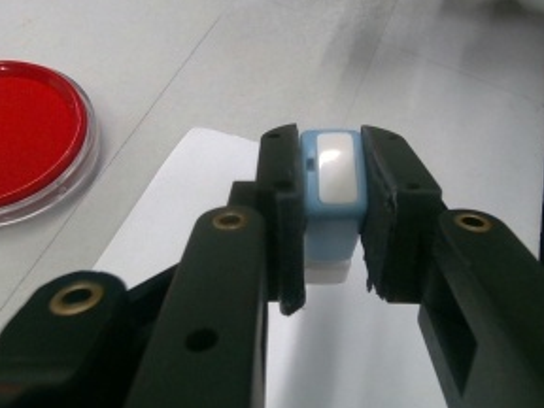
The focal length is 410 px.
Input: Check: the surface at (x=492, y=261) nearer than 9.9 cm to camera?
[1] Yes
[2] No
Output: 1
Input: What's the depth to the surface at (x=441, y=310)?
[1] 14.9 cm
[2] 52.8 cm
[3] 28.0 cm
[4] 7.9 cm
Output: 4
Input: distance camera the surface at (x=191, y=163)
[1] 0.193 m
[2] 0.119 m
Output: 1
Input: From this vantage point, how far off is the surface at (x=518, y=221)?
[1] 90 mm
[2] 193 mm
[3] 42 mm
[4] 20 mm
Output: 2
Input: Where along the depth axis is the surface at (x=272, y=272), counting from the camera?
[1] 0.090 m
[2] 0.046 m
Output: 1
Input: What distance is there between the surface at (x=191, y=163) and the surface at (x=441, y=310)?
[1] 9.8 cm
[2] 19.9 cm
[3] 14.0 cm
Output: 3
